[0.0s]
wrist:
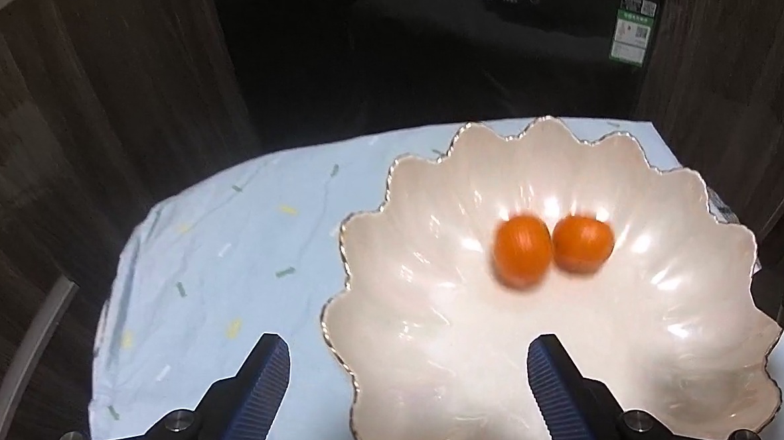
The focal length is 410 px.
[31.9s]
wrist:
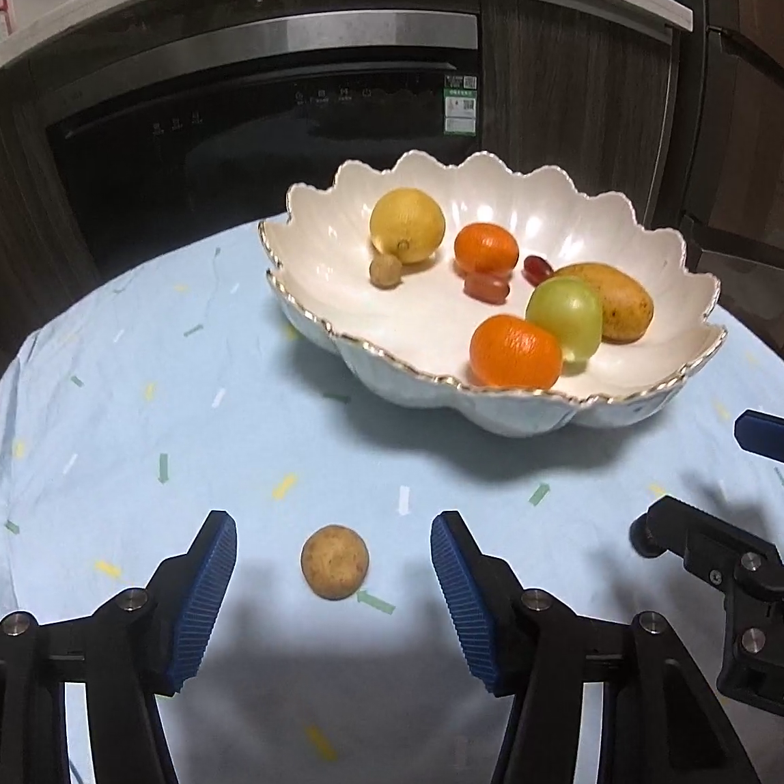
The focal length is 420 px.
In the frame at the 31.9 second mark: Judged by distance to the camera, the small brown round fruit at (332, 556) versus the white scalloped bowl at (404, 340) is closer.
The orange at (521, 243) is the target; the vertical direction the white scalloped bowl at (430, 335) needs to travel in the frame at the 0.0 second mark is up.
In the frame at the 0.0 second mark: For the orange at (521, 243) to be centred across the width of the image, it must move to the left.
